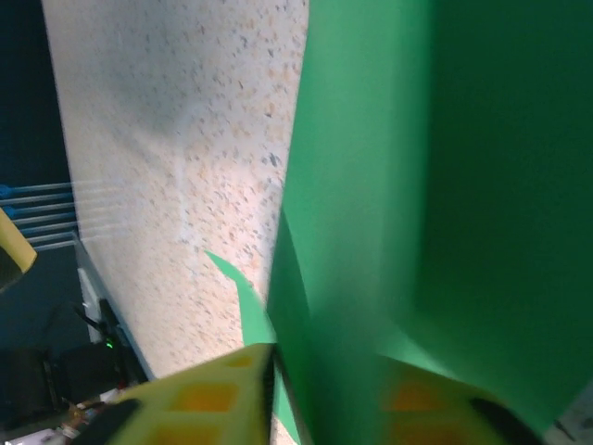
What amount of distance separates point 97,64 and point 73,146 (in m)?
0.225

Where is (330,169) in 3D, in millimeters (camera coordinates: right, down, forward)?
(10, -17, 108)

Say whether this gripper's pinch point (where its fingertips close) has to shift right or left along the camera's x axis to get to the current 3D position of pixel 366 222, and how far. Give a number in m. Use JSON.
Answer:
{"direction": "right", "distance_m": 0.018}

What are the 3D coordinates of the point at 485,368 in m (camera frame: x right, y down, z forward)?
(0.042, 0.032, 0.080)

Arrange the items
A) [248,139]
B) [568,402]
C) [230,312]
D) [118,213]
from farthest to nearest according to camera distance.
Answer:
[118,213] → [230,312] → [248,139] → [568,402]

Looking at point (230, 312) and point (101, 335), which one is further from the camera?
point (101, 335)

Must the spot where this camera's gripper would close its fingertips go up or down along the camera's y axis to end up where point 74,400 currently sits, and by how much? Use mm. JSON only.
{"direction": "down", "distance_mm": 151}

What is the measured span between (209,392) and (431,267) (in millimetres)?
56

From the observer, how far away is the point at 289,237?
132mm

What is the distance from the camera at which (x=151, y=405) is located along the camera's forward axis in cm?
6.1

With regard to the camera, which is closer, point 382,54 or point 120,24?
point 382,54

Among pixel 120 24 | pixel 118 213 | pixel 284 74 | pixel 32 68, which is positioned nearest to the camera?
pixel 284 74

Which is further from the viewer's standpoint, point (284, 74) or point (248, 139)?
point (248, 139)

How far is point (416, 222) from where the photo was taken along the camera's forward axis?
88 millimetres

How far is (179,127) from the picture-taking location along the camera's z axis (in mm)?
196

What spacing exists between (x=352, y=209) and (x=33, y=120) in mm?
657

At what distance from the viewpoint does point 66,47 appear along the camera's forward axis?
0.406 metres

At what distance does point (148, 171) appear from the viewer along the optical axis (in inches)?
9.93

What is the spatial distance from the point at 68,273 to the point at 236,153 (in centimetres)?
67.9

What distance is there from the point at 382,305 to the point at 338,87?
0.203ft

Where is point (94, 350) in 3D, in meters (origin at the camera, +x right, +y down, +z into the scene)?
(-0.233, 0.143, 0.413)

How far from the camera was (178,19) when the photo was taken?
17.3 cm

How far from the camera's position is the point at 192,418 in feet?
0.190

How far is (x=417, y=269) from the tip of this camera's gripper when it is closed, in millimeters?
37

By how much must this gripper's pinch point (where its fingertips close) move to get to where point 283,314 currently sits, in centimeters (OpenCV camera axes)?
(-0.7, 0.0, 4.9)

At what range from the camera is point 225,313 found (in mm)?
194

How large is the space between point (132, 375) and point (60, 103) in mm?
391
